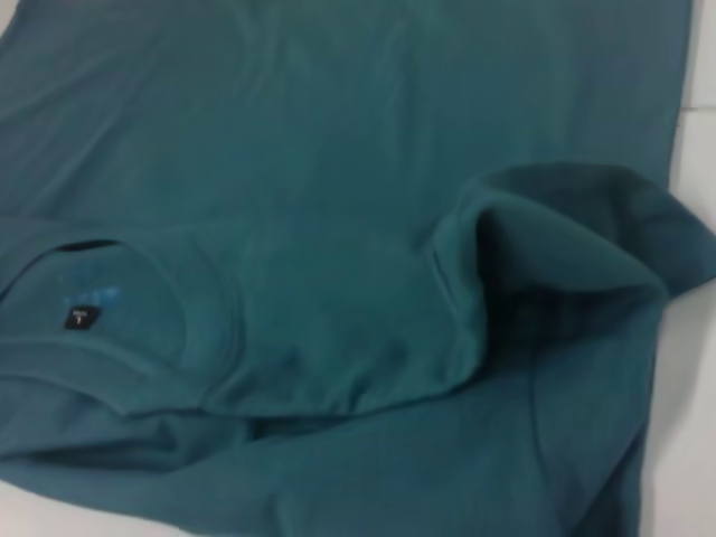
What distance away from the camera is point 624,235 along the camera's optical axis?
279mm

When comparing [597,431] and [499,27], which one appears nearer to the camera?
[597,431]

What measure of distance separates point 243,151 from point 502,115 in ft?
0.498

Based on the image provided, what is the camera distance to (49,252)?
40.1 cm

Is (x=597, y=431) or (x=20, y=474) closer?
(x=597, y=431)

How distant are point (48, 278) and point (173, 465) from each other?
0.162 metres

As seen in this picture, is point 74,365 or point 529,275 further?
point 74,365

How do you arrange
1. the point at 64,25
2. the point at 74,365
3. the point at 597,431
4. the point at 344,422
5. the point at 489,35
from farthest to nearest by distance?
1. the point at 64,25
2. the point at 489,35
3. the point at 74,365
4. the point at 344,422
5. the point at 597,431

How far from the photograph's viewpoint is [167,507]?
0.270 meters

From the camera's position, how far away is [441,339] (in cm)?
28.3

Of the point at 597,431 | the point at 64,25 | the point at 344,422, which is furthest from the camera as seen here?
the point at 64,25

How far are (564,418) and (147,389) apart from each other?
18.3 centimetres

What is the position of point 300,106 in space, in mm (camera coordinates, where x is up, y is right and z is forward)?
(100, -39, 412)

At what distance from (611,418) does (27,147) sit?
0.423 metres

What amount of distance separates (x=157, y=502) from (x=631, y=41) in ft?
1.048

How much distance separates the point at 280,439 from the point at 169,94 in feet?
0.929

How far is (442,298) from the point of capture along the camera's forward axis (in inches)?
11.69

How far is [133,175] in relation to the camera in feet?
1.384

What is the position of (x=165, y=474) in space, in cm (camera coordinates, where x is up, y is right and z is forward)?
(-8.3, -8.1, 27.9)

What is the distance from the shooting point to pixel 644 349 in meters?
0.251

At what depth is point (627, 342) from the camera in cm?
25.6

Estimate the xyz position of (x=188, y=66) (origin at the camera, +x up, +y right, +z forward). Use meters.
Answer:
(0.143, -0.122, 0.476)

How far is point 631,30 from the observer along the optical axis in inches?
14.33
